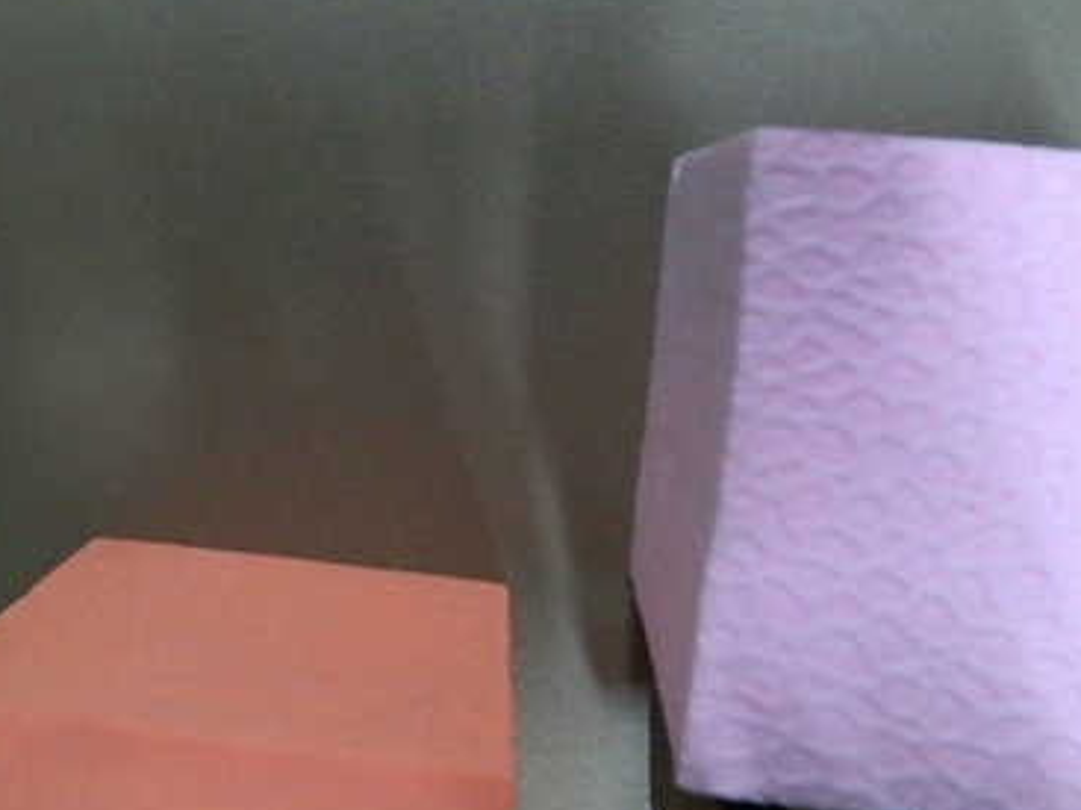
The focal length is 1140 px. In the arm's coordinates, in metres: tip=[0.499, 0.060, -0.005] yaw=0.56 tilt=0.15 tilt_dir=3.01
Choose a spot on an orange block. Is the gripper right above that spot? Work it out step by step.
Orange block: pixel (198, 758)
Spot straight below the gripper: (317, 684)
Gap right in the picture ≈ 0.000 m
Gap up in the picture ≈ 0.017 m, after correcting for the viewing angle (in raw pixels, the point is below the landing spot)
Picture right, in the arm's axes = (cos(yaw), sin(yaw)) = (cos(0.56), sin(0.56)) = (0.847, 0.531)
Picture up, in the arm's axes = (-sin(yaw), cos(yaw)) = (-0.531, 0.847)
Move = gap right × picture right + gap up × picture up = 0.000 × (0.847, 0.531) + 0.017 × (-0.531, 0.847) = (-0.009, 0.014) m
Target = tip + move = (0.499, 0.060) + (-0.009, 0.014) = (0.490, 0.074) m
Distance to move = √((-0.009)² + 0.014²) = 0.017 m
Lined up (within 0.02 m)? 0.017 < 0.02, so yes
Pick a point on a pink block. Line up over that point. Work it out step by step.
Pink block: pixel (985, 502)
Spot straight below the gripper: (317, 684)
Gap right in the picture ≈ 0.067 m
Gap up in the picture ≈ 0.041 m
Picture right, in the arm's axes = (cos(yaw), sin(yaw)) = (cos(0.56), sin(0.56)) = (0.847, 0.531)
Picture up, in the arm's axes = (-sin(yaw), cos(yaw)) = (-0.531, 0.847)
Move = gap right × picture right + gap up × picture up = 0.067 × (0.847, 0.531) + 0.041 × (-0.531, 0.847) = (0.035, 0.070) m
Target = tip + move = (0.499, 0.060) + (0.035, 0.070) = (0.534, 0.130) m
Distance to move = √(0.035² + 0.070²) = 0.078 m
Lined up before moving (within 0.02 m)? 0.078 ≥ 0.02, so no
